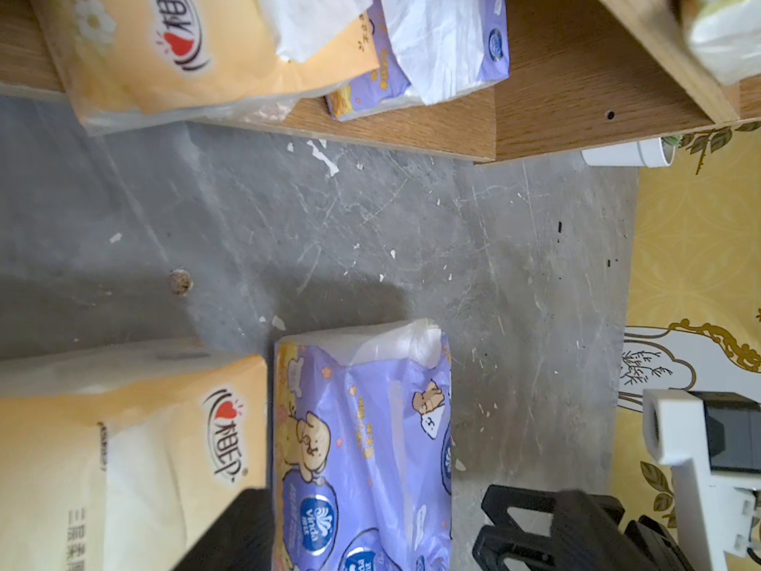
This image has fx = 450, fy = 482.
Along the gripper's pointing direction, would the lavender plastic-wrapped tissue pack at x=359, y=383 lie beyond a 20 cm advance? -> Nope
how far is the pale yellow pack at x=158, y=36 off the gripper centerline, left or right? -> 6.5 cm to the left
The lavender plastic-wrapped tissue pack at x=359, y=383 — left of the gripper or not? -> Yep
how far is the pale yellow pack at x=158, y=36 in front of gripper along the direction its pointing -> 6.8 cm
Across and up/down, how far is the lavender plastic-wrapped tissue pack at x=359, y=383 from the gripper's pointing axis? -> 2.0 cm to the left, then 4.7 cm down
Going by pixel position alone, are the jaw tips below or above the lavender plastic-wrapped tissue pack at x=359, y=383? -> Below
